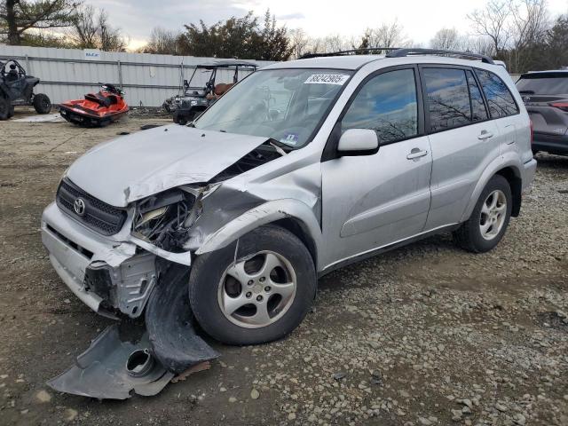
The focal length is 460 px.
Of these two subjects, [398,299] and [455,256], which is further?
[455,256]

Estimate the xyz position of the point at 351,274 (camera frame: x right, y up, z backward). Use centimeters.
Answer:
(61, -55, -410)

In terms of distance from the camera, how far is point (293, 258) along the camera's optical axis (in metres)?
2.91

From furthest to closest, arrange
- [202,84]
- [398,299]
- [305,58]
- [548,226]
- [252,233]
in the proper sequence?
[202,84] → [548,226] → [305,58] → [398,299] → [252,233]

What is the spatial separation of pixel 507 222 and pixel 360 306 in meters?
2.28

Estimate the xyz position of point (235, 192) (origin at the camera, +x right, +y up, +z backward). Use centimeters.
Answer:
(-29, 12, -271)

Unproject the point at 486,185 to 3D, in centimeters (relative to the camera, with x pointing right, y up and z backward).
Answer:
(197, 27, -445)

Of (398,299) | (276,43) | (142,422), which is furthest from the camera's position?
(276,43)

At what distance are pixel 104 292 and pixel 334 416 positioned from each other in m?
1.42

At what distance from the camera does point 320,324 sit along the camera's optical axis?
3.28 m

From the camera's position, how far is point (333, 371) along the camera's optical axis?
2.78 metres

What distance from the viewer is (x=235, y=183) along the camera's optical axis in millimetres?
2729

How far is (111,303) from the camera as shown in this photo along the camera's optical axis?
8.46 ft

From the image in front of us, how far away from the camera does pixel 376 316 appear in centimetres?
342

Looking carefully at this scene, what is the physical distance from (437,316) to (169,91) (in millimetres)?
20564

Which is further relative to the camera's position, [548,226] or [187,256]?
[548,226]

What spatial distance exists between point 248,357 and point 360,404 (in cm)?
75

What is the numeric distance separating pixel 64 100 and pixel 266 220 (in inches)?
812

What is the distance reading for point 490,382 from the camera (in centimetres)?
272

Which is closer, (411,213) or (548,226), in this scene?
(411,213)

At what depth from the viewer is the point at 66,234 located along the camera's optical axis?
294 cm

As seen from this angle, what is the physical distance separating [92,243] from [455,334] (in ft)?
8.19

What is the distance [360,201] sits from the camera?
10.8 ft
